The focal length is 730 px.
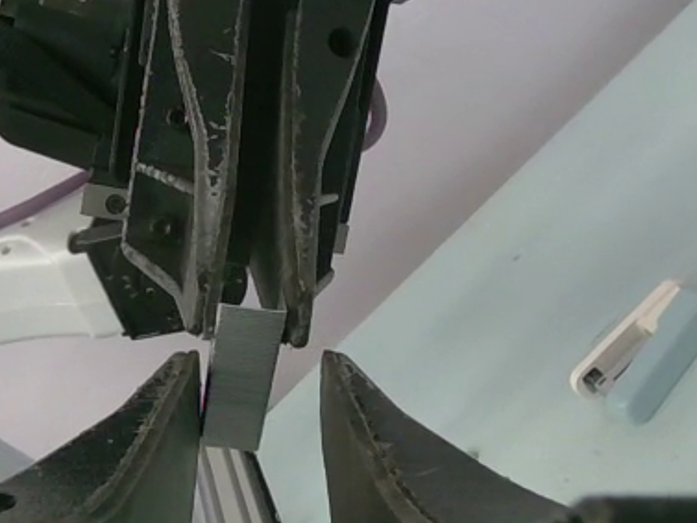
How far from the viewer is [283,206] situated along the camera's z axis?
15.0 centimetres

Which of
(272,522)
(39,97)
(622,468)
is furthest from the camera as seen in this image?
(272,522)

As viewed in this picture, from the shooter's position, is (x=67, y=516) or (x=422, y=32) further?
(x=422, y=32)

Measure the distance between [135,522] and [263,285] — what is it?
0.253 ft

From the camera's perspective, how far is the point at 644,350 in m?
0.501

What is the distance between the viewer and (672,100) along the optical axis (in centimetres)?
70.0

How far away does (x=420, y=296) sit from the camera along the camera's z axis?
751 millimetres

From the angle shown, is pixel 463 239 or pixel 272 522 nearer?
pixel 272 522

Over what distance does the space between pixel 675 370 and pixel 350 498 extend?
0.466m

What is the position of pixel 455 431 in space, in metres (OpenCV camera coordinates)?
(0.086, 0.139, 0.599)

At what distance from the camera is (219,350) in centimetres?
13.0

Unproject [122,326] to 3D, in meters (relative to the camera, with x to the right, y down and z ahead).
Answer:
(-0.108, 0.031, 0.337)

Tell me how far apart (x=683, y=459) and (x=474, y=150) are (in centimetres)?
43.4

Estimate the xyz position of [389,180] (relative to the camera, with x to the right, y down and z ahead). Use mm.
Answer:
(42, -87, 795)

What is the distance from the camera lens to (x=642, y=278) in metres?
0.581

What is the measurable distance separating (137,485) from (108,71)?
21.3 centimetres

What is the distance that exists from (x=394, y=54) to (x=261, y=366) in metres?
0.665

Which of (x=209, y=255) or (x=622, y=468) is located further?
(x=622, y=468)

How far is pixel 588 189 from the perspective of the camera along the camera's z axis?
27.24 inches

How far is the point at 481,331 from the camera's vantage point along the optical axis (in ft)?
2.155

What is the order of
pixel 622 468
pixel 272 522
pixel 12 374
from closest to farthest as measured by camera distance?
pixel 622 468 < pixel 272 522 < pixel 12 374

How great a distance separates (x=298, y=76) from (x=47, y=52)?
0.140 metres

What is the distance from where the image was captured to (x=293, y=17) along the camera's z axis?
174 mm
